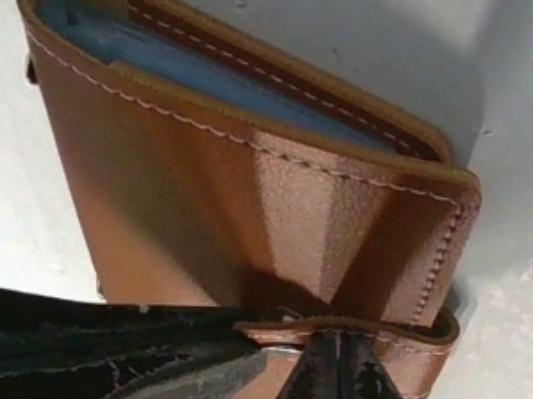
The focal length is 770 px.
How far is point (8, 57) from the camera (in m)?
0.16
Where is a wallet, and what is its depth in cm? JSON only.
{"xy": [277, 200], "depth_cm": 12.2}
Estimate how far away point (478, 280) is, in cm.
13.5
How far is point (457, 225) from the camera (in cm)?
11.8
